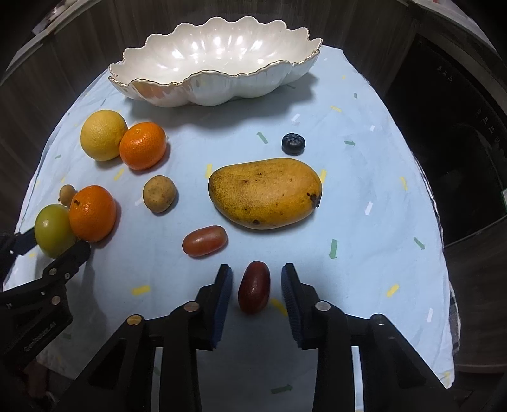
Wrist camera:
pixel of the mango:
265,192
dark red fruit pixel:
254,287
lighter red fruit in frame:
Yes
